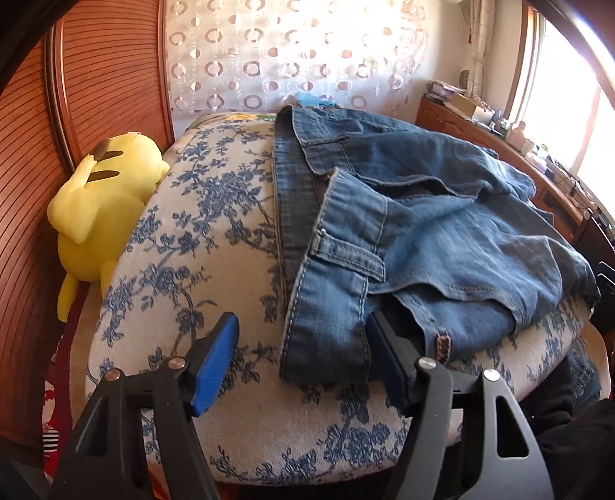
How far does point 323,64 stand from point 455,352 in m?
2.06

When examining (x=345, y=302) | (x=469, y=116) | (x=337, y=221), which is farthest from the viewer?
(x=469, y=116)

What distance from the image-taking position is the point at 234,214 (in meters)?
0.18

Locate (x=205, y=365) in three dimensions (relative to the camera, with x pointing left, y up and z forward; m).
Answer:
(0.033, -0.038, 0.072)

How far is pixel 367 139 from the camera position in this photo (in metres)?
0.24

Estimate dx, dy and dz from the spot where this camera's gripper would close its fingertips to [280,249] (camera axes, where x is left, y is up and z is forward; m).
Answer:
(0.014, 0.040, 0.033)

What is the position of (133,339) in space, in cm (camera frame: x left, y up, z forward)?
(9.8, -4.8, 10.7)

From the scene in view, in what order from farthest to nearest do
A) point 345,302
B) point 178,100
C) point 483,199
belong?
point 178,100 → point 483,199 → point 345,302

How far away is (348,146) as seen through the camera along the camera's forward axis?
0.24 m

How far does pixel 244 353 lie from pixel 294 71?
79.25 inches

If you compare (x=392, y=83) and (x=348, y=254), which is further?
(x=392, y=83)

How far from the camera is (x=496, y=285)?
0.406ft

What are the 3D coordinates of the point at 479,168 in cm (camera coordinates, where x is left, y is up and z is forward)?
(-23.5, 11.8, 23.2)

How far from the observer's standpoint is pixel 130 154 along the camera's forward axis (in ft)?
1.29

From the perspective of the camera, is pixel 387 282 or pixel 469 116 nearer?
pixel 387 282

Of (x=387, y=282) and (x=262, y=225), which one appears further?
(x=262, y=225)

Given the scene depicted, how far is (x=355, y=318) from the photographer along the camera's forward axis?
10.8 cm

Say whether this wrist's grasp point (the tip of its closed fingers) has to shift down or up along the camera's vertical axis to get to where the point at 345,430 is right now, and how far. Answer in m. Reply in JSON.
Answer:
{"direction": "down", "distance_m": 0.049}

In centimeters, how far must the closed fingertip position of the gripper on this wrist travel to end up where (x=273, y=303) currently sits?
1.9

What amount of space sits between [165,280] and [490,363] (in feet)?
0.76

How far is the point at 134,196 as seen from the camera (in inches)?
16.02

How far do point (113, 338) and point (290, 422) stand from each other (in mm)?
113

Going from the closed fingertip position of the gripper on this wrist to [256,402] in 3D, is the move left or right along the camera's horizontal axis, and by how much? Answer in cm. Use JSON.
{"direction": "left", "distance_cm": 2.2}

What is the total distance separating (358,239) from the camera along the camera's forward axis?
0.14 m

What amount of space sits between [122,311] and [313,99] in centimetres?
193.6

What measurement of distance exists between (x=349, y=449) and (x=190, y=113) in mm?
2179

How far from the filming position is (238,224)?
17.6 cm
